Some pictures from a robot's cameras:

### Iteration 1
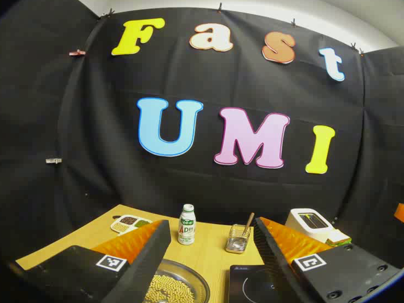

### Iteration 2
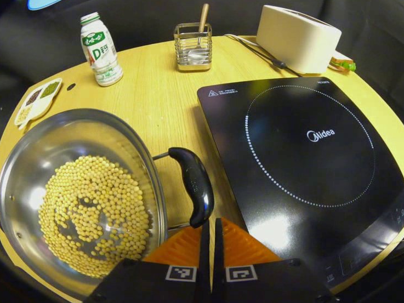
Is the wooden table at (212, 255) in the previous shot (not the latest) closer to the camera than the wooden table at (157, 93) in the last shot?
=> no
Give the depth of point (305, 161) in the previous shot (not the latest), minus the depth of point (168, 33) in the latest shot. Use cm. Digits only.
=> 31.2
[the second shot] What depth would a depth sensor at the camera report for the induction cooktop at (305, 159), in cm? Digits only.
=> 16.6
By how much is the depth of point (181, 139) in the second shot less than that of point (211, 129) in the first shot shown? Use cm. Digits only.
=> 56.6
